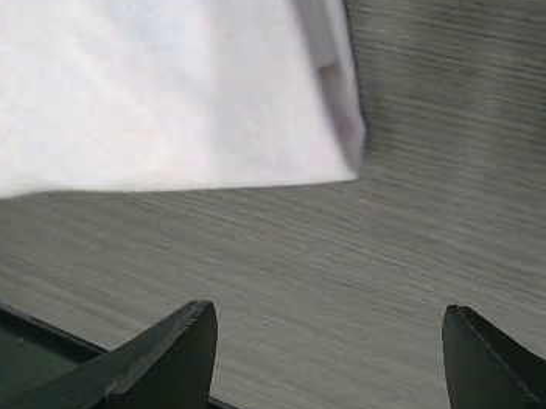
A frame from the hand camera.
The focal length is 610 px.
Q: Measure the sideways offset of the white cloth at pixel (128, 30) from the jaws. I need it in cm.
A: Roughly 6.7 cm to the left for the white cloth at pixel (128, 30).
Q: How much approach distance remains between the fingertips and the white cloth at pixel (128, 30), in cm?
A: 10.0 cm.
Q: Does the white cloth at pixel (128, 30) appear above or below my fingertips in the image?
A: In the image, the white cloth at pixel (128, 30) is above the fingertips.
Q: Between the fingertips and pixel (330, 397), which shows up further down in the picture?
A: In the picture, pixel (330, 397) appears further down.
